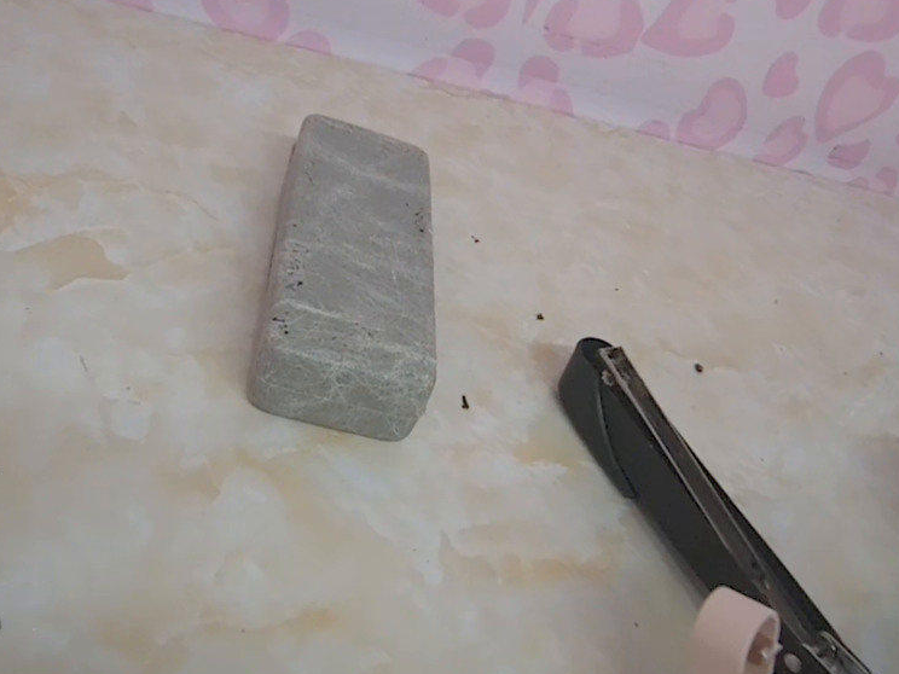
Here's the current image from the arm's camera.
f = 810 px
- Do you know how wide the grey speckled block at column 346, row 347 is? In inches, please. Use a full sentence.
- The width across the grey speckled block at column 346, row 347 works out to 2.6 in.
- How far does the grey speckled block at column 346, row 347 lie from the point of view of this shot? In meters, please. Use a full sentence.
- The range from the camera to the grey speckled block at column 346, row 347 is 0.294 m.
